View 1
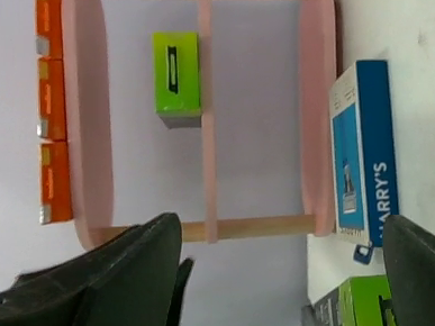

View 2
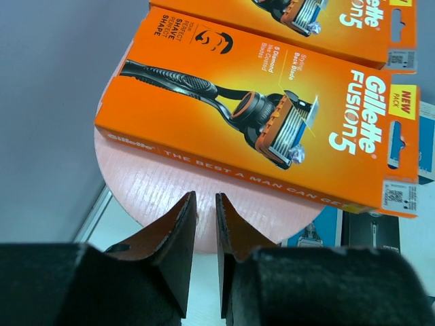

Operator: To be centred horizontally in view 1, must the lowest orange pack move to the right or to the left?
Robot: Right.
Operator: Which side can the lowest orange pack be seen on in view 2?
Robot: Right.
